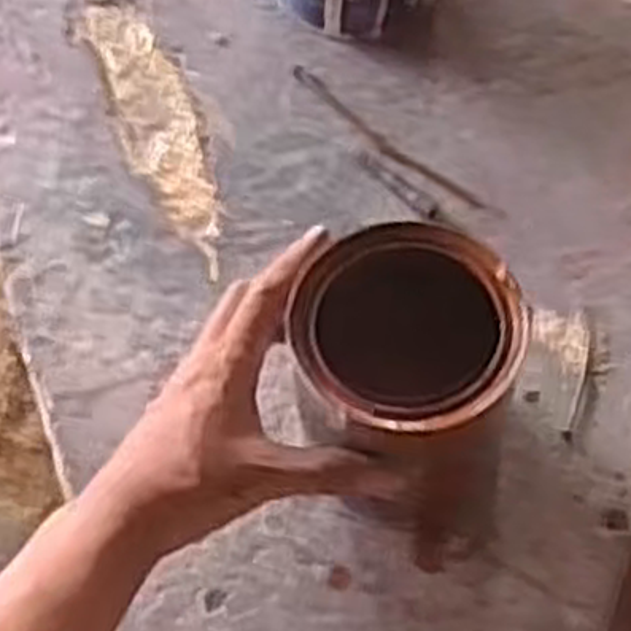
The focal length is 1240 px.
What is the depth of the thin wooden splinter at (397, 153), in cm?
76.3
